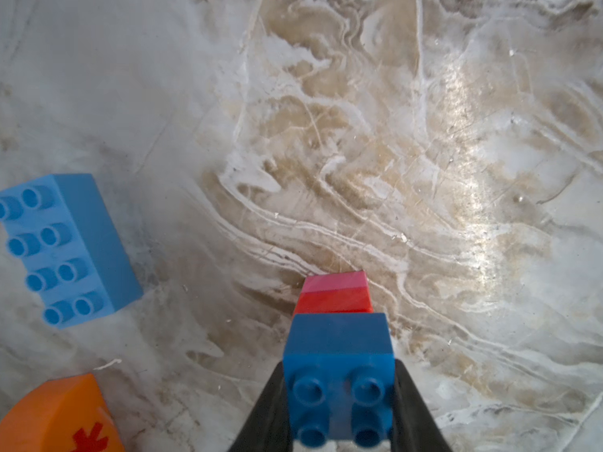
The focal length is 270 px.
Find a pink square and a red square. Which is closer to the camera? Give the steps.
Pink square: pixel (336, 280), depth: about 13.0 cm
Red square: pixel (333, 304), depth: about 10.9 cm
Compare the depths: 10.9 < 13.0
Closer to the camera: red square
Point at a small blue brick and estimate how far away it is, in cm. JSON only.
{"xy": [338, 347], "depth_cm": 7.8}
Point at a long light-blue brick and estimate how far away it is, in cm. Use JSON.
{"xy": [62, 249], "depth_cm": 12.4}
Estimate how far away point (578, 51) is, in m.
0.121
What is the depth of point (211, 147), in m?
0.131
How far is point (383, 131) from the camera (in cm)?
12.8
